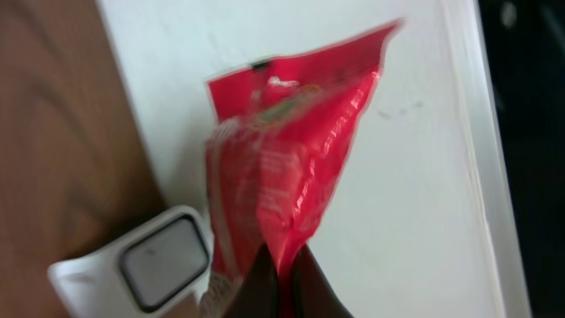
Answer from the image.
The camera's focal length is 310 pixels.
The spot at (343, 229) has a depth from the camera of 308 mm.
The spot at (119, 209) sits 344 mm from the camera.
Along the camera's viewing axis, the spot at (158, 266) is 290 mm out.
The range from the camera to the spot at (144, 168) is 378 mm.
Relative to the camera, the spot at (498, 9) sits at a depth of 370 mm.
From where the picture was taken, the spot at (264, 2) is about 279 mm away.
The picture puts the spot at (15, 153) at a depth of 267 mm.
